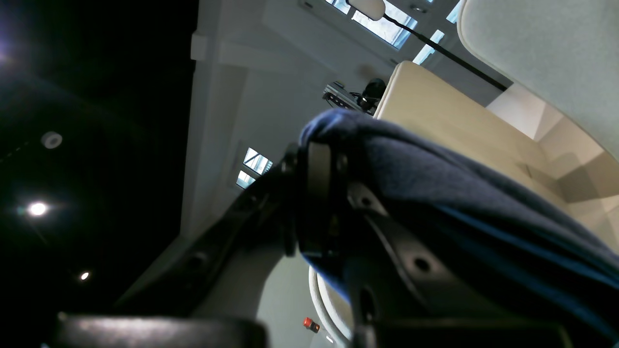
Estimate the camera's range to the spot at (x=513, y=69). Answer in centimeters. Number only.
Answer:
36.0
Estimate the camera's range to the spot at (x=609, y=218). Answer in centimeters. Number only.
Answer:
46.2
Estimate the camera's range to the spot at (x=598, y=14). Answer in centimeters. Number only.
Answer:
31.2
